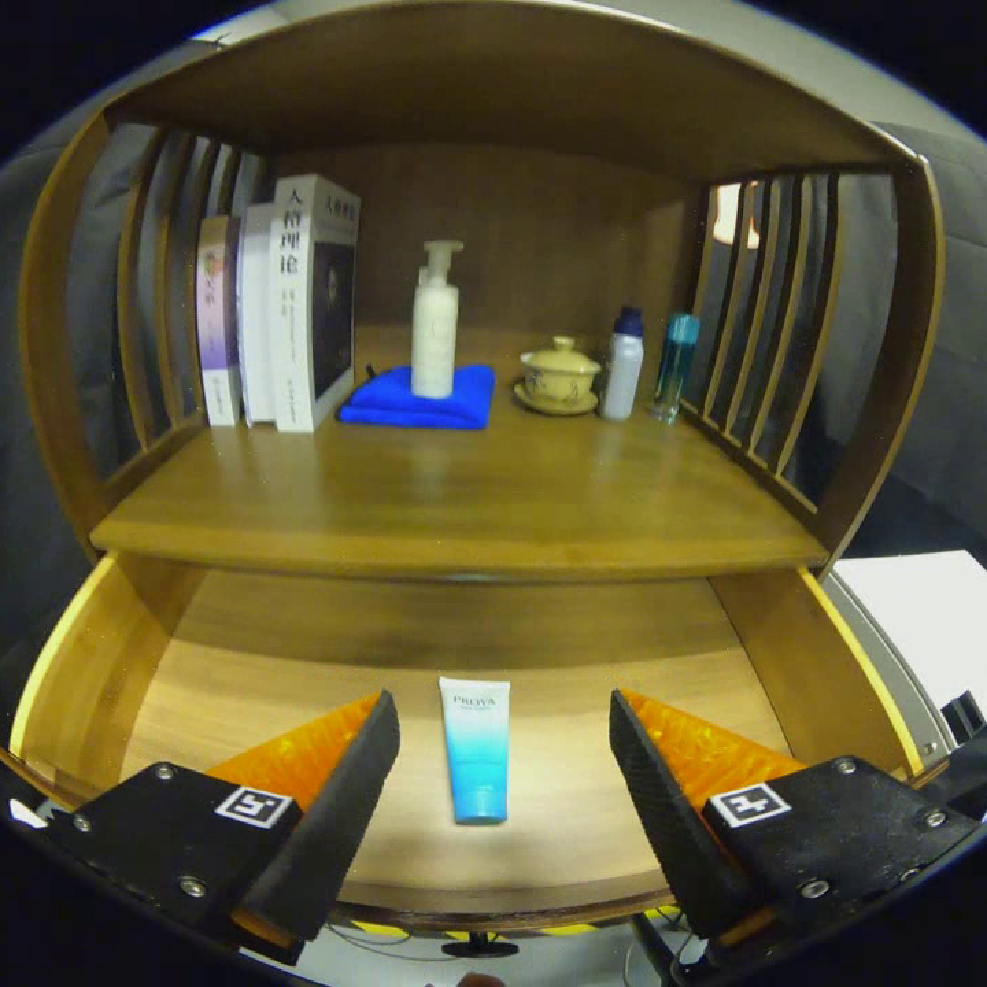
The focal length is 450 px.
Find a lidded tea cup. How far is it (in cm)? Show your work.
Location: (558, 374)
Edges: (522, 373), (593, 378)
Apparent span = √((593 − 522)² + (378 − 373)²) = 71 px
True span ≈ 7.2 cm
Depth = focal length × true span ÷ apparent span = 450 × 7.2 ÷ 71 = 45.6 cm
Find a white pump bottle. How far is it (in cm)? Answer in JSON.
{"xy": [435, 322], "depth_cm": 38.7}
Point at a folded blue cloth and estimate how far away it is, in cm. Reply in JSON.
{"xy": [414, 409], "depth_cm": 39.6}
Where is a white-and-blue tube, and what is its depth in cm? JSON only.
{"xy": [476, 747], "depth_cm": 23.4}
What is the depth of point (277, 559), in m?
0.229
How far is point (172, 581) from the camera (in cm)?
28.9
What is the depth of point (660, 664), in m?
0.313
